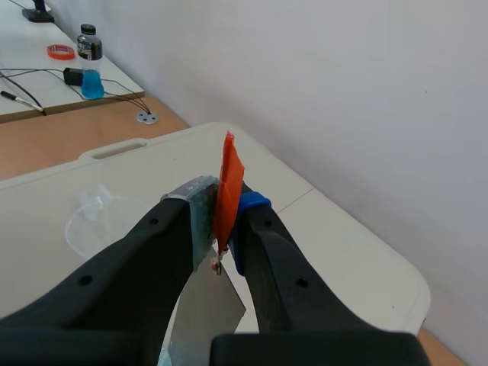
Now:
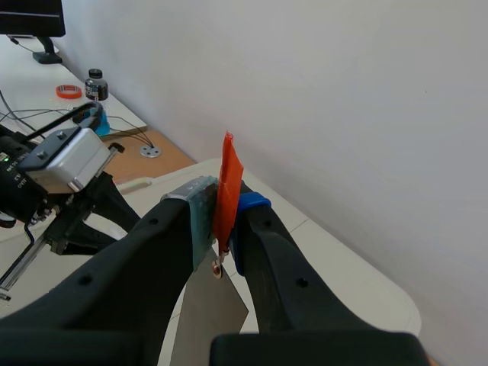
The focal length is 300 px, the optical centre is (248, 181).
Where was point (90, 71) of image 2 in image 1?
[82, 26]
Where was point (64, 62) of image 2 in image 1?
[56, 21]
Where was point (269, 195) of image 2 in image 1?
[272, 163]
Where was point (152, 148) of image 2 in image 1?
[149, 114]
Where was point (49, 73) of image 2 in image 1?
[40, 32]
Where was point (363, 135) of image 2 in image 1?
[376, 100]
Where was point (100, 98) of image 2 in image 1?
[93, 57]
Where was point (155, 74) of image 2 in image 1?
[153, 34]
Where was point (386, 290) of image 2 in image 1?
[393, 265]
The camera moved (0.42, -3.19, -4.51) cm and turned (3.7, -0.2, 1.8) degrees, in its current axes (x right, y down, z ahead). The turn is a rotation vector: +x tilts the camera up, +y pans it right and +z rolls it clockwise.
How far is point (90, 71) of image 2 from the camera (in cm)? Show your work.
In image 1: (82, 26)
Lens distortion: small
With the camera's turn undone = (82, 26) rotated by (-3.7, 0.2, -1.8) degrees = (84, 55)
Disparity in y = 55 - 71 = -16 px
Pixels from centre = 55 - 181 = -126 px
Depth = (focal length · move down - pixels from centre · move ahead) / disparity = (300 · (-3.19) - (-126) · (-4.51)) / (-16) = (-957 - 568.26) / (-16) = -1525.26 / (-16) = 95.3 cm
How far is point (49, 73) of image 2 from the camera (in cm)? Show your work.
In image 1: (40, 32)
Lens distortion: small
With the camera's turn undone = (40, 32) rotated by (-3.7, 0.2, -1.8) degrees = (43, 62)
Disparity in y = 62 - 73 = -11 px
Pixels from centre = 62 - 181 = -119 px
Depth = (focal length · move down - pixels from centre · move ahead) / disparity = (300 · (-3.19) - (-119) · (-4.51)) / (-11) = (-957 - 536.69) / (-11) = -1493.69 / (-11) = 135.8 cm
